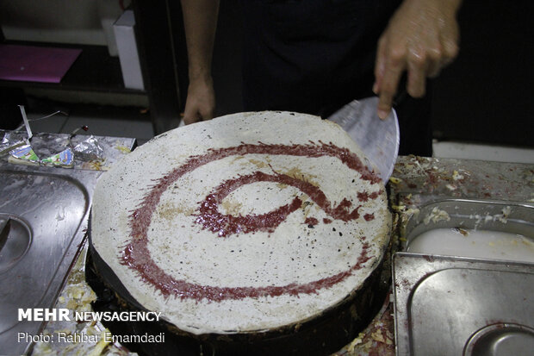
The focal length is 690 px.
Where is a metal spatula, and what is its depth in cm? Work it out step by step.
Pixel: (371, 134)
Edge pixels: (350, 102), (392, 171)
Apparent size = √((392 - 350)² + (171 - 102)²) = 81 px
True size ≈ 11.5 cm
Distance from the camera = focal length · true size / apparent size = 690 · 11.5 / 81 = 98.0 cm
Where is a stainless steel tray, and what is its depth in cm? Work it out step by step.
Pixel: (473, 222)
Edge pixels: (402, 226), (533, 231)
Apparent size = √((533 - 402)² + (231 - 226)²) = 131 px
True size ≈ 19.2 cm
Distance from the camera = focal length · true size / apparent size = 690 · 19.2 / 131 = 101.1 cm
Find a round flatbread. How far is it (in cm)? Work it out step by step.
Pixel: (241, 221)
Edge pixels: (91, 234), (386, 210)
Apparent size = √((386 - 91)² + (234 - 210)²) = 296 px
True size ≈ 38.9 cm
Distance from the camera = focal length · true size / apparent size = 690 · 38.9 / 296 = 90.7 cm
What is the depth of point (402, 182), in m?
1.05
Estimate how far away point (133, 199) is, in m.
0.94
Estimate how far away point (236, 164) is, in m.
1.00
